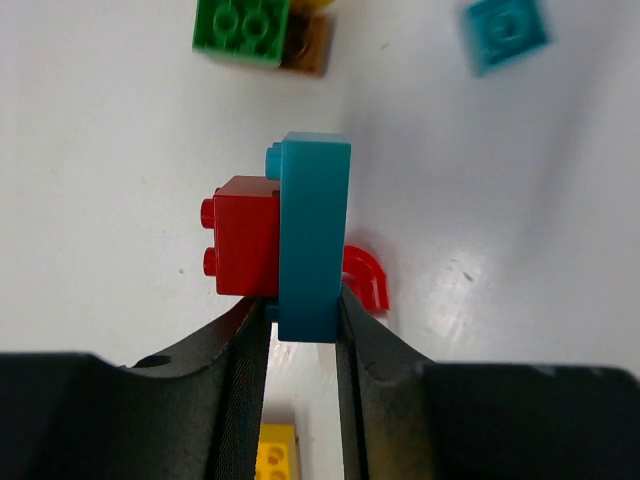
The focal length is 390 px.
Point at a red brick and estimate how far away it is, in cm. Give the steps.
Position in the image: (245, 235)
Endpoints: (214, 237), (278, 237)
Apparent size = 278 − 214 = 64 px
Physical size ≈ 1.9 cm
Distance = focal length × physical size ÷ apparent size = 390 × 1.9 ÷ 64 = 11.6 cm
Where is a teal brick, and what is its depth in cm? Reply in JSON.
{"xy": [315, 230], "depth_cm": 11.3}
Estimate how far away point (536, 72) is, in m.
0.202
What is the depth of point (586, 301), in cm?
21.6
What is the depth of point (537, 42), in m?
0.182
